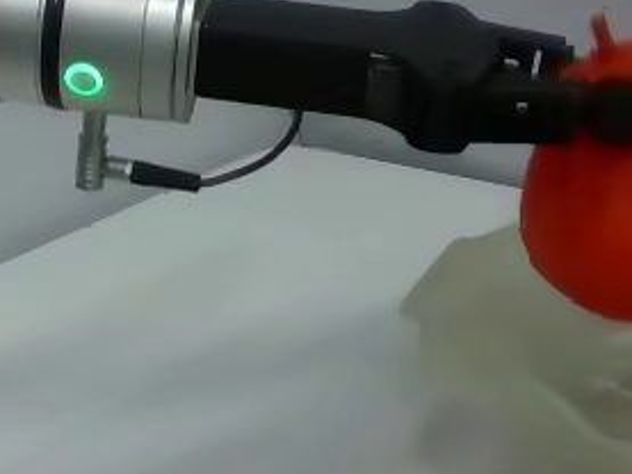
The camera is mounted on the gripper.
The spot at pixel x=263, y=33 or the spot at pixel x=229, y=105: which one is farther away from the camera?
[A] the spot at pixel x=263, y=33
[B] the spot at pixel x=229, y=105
[B]
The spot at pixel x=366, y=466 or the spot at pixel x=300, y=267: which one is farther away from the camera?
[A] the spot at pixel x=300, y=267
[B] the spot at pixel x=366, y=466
[A]
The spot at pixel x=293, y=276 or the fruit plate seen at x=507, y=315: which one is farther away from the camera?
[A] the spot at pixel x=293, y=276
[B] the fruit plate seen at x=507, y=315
[A]
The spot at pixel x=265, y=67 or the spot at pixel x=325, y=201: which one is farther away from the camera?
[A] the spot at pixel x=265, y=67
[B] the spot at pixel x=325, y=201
[B]
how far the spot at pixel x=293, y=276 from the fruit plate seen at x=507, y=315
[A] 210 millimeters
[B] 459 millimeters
[A]
